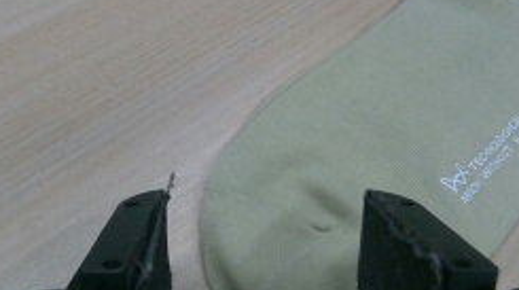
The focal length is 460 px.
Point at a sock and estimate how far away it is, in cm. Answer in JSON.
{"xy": [435, 117], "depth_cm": 15.7}
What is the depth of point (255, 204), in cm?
13.3
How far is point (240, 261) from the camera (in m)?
0.124
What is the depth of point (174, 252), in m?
0.123
